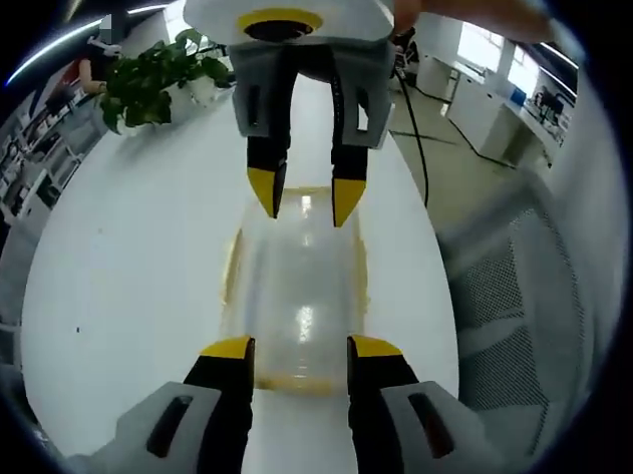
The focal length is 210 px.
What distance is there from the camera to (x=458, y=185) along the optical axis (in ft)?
4.708

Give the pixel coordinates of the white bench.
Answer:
(124, 257)

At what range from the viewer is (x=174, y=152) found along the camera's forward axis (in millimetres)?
373

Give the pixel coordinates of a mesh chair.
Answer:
(516,297)

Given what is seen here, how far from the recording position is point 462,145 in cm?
177.2

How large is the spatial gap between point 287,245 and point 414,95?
3.384 meters

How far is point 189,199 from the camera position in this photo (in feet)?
0.977

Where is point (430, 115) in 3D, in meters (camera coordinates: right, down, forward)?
(1.446, -1.522, 2.074)

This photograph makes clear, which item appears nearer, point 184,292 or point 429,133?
point 184,292

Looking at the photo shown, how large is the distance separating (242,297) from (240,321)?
1.11 inches

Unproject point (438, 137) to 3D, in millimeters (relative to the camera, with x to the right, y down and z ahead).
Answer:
(1292, -1042, 1793)

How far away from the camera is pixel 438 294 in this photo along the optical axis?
8.89 inches

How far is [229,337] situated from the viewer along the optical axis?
19.9 cm

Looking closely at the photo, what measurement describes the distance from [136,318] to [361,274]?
1.005 ft

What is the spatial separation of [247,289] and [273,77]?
0.685ft

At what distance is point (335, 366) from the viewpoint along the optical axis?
0.187 meters

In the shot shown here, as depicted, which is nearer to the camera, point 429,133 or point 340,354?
point 340,354

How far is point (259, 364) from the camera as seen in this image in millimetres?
186

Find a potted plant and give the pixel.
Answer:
(149,81)

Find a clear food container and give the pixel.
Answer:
(295, 287)

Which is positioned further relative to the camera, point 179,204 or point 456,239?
point 179,204
